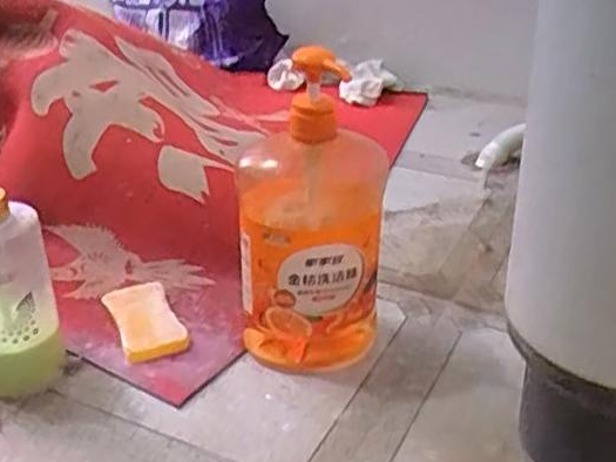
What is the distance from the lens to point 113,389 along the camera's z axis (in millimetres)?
635

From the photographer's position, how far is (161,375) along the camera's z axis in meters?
0.645

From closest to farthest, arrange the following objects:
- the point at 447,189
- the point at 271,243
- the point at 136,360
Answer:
the point at 271,243 → the point at 136,360 → the point at 447,189

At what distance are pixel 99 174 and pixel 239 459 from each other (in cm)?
39.0

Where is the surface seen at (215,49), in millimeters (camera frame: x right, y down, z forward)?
(-165, -323, 1354)

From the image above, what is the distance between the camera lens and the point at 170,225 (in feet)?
2.611

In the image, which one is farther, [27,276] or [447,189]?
[447,189]

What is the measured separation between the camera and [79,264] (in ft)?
2.636

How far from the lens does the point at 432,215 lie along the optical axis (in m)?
0.904

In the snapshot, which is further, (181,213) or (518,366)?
(181,213)

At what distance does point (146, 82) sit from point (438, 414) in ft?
1.773

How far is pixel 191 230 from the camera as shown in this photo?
2.582 feet

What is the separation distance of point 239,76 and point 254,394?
0.799 meters

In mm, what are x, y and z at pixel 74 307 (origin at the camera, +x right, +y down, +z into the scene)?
(-225, 74, 734)

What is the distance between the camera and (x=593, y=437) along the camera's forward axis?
0.392 meters

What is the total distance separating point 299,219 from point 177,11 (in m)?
0.863

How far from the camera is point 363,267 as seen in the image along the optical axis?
2.023ft

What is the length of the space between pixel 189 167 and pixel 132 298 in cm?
17.0

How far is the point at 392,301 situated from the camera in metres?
0.747

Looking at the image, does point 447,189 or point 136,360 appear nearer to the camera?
point 136,360

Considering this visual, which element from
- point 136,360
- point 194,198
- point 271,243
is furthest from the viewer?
point 194,198

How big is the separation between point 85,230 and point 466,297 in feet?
1.330

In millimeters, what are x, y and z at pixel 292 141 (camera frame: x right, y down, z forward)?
(-12, -70, 596)
